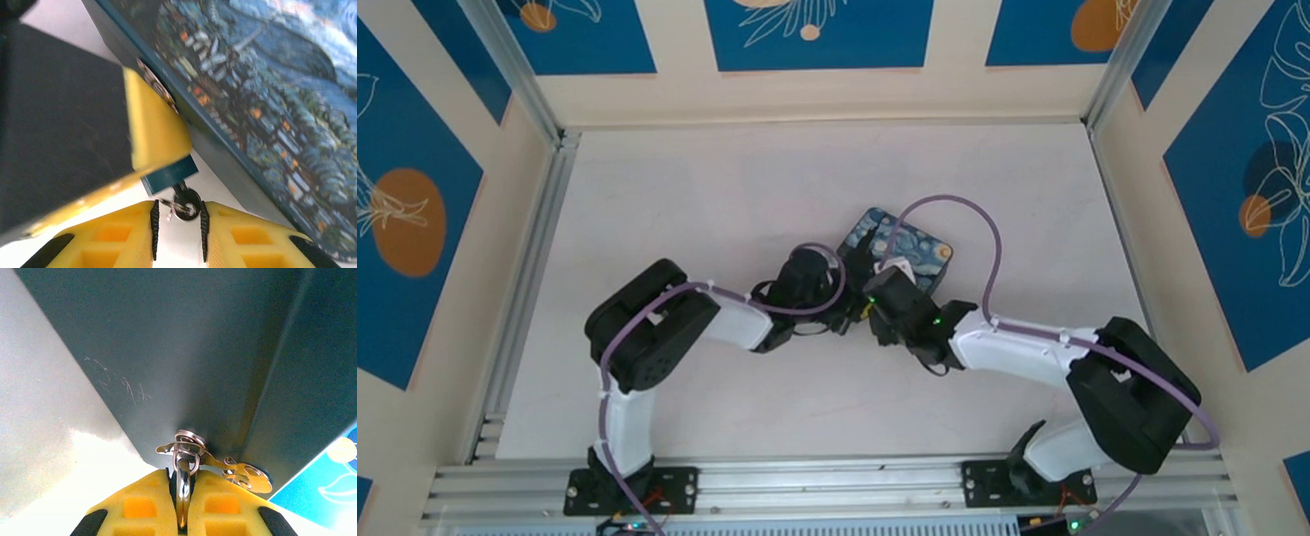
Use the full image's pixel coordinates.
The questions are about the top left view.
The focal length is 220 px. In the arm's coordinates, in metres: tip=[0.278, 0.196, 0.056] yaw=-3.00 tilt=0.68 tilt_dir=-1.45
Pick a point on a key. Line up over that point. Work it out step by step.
Key: at (188, 203)
Spot straight below the gripper: (180, 212)
Offset right in the picture ≈ 0.003 m
Offset up in the picture ≈ 0.004 m
Picture right, in the arm's axes = (cos(yaw), sin(yaw)) = (cos(-3.00), sin(-3.00)) = (-0.990, -0.141)
Picture up, in the arm's axes = (-sin(yaw), cos(yaw)) = (0.141, -0.990)
Move = offset right · picture right + offset up · picture up = 0.003 · (-0.990, -0.141) + 0.004 · (0.141, -0.990) = (-0.002, -0.004) m
New position = tip + move = (0.278, 0.196) + (-0.002, -0.004) = (0.276, 0.192) m
Length of the move = √((-0.002)² + (-0.004)²) = 0.004 m
Lined up before moving (within 0.02 m)? 0.004 < 0.02, so yes
